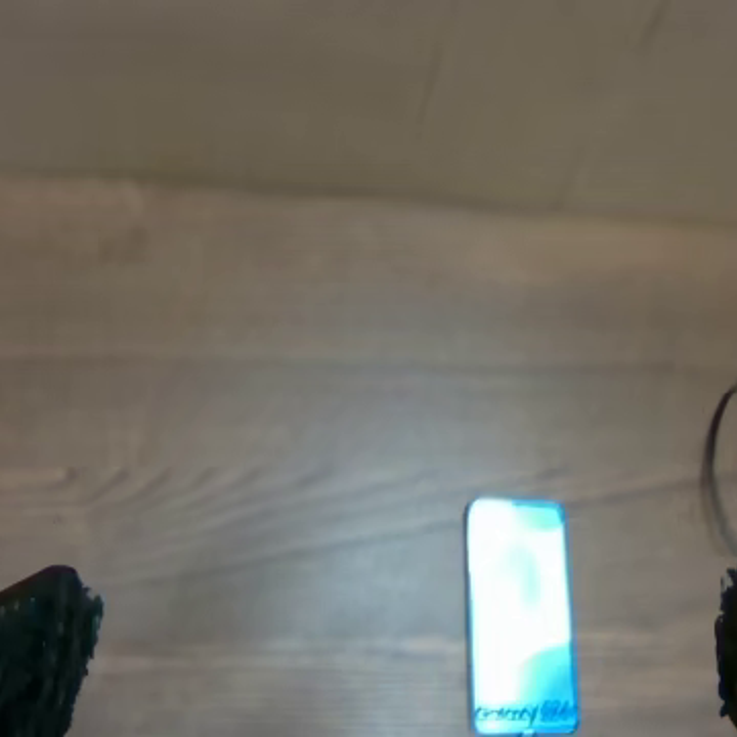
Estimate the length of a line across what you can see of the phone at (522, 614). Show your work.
True span ~ 7.4 cm
Edge pixels: (470, 617), (570, 613)
Span in pixels = sqrt((570 - 470)**2 + (617 - 613)**2) = 100 px
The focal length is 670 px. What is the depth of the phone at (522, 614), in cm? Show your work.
Distance from the camera = focal length * true span / span in pixels = 670 * 7.4 / 100 = 49.6 cm
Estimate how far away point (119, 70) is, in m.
0.47
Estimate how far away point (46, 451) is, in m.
0.47
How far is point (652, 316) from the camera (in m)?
0.61
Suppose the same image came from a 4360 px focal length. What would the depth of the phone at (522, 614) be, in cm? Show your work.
Distance from the camera = focal length * true span / span in pixels = 4360 * 7.4 / 100 = 322.6 cm
